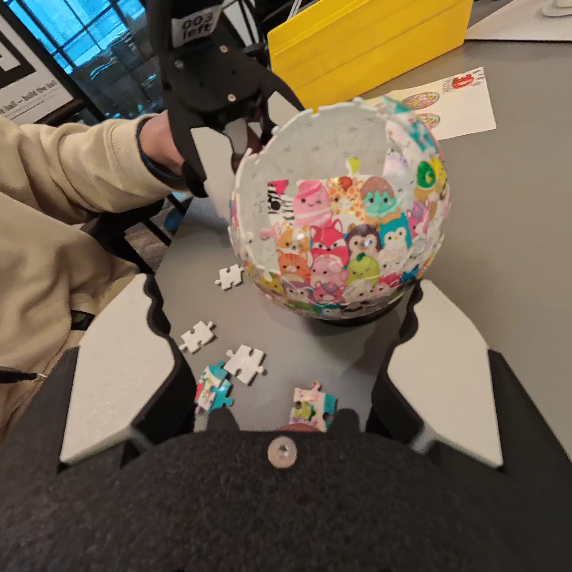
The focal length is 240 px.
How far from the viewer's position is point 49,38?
11.703ft

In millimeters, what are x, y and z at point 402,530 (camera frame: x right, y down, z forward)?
(19, 40, 40)

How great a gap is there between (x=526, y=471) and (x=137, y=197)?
406mm

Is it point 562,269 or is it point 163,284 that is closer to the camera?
point 562,269

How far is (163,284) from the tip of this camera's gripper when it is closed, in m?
0.232

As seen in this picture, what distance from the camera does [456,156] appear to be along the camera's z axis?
24.1cm

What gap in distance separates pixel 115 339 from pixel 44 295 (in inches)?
12.94

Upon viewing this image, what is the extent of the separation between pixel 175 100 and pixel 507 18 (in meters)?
0.497

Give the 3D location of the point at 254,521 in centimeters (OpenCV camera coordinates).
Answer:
(-0.5, 4.0, 4.0)

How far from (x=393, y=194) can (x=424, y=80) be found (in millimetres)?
397

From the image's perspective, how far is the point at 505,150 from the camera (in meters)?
0.222

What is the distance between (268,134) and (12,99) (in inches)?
29.08

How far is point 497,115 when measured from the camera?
0.252m

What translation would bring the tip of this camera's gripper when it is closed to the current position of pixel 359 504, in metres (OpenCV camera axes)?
(0.013, 0.049, -0.101)

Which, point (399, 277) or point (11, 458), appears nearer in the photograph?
point (11, 458)

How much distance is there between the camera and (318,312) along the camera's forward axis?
122 millimetres

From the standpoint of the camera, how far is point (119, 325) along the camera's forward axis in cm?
8.4

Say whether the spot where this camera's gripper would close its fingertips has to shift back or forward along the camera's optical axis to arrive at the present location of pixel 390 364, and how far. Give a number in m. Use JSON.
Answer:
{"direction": "back", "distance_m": 0.071}

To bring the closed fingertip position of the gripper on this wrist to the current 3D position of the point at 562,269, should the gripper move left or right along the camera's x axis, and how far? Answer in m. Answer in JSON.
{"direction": "right", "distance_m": 0.175}

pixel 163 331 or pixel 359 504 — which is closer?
pixel 359 504

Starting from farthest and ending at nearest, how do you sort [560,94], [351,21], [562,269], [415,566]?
1. [351,21]
2. [560,94]
3. [562,269]
4. [415,566]

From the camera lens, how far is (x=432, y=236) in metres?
0.105

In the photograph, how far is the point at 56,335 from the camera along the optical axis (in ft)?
0.949

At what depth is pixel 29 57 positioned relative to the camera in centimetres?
55.3

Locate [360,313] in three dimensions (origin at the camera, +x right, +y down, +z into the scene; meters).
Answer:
(0.038, 0.014, 0.123)

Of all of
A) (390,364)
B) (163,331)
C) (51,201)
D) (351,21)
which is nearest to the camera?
(390,364)

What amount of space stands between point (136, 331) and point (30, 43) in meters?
0.913
